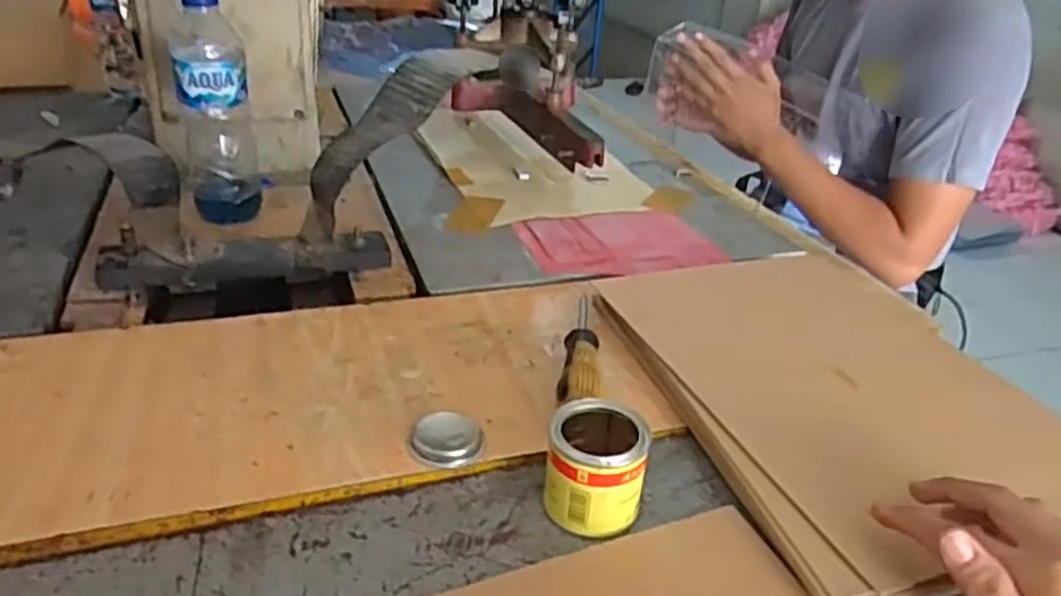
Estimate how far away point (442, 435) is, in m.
0.477
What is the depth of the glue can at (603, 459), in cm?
44.2
